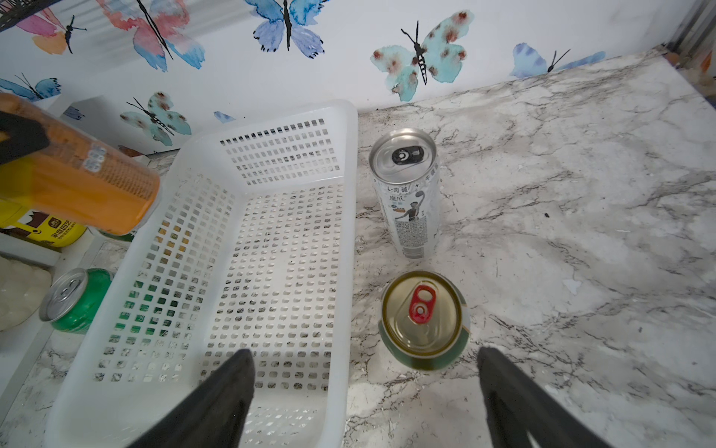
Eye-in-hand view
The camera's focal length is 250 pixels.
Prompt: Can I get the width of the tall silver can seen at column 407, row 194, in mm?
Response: 51 mm

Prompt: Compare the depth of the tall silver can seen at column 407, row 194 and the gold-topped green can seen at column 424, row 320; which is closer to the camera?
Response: the gold-topped green can

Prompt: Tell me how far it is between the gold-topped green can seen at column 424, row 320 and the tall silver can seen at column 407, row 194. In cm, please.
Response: 8.5 cm

